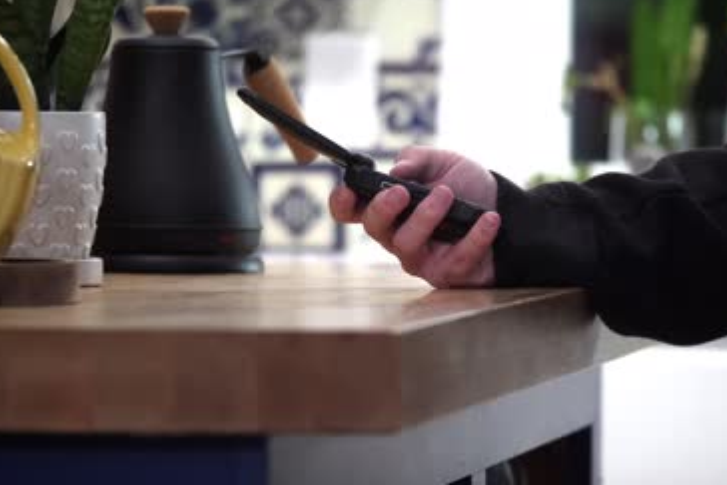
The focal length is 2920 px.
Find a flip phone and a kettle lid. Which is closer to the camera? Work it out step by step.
Flip phone: pixel (366, 170), depth ≈ 190.6 cm
Kettle lid: pixel (168, 30), depth ≈ 227.3 cm
Compare the depths: 190.6 < 227.3
Closer to the camera: flip phone
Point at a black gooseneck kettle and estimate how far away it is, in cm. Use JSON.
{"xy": [178, 156], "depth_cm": 220.9}
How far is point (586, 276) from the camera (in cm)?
192.6
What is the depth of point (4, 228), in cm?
167.9
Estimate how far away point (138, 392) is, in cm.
151.0
